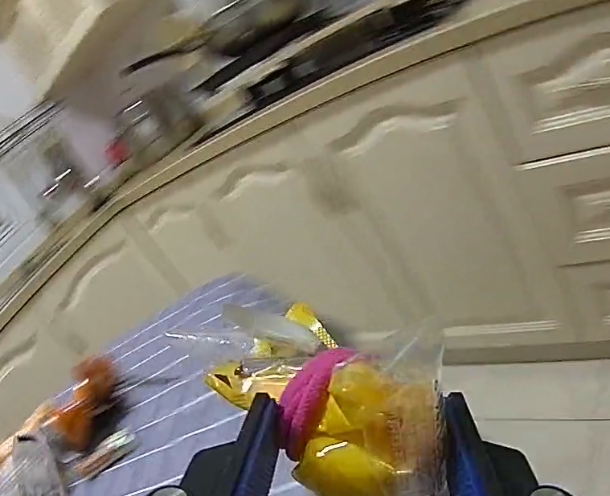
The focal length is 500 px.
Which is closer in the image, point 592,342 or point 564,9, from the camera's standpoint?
point 564,9

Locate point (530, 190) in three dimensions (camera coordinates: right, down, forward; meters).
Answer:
(0.387, -0.105, 0.795)

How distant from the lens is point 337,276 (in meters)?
1.22

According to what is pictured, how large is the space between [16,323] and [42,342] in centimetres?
9.9

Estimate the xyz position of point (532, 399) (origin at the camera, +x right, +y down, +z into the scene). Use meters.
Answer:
(0.512, 0.341, 1.001)

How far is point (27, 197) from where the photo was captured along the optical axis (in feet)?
6.15

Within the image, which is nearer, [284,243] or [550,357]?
[550,357]

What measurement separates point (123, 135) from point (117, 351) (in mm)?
1368

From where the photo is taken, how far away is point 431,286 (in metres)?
1.08

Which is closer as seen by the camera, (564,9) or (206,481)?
(206,481)

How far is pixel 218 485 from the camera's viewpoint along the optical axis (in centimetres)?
8.7

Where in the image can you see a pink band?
(305, 400)

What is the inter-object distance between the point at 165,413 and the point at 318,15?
1.18 metres

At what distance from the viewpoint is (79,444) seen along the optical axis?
407mm

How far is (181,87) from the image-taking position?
185.6cm

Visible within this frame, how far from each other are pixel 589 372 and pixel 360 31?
0.94m

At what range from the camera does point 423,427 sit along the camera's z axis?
101 millimetres

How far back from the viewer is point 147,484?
32.3 cm
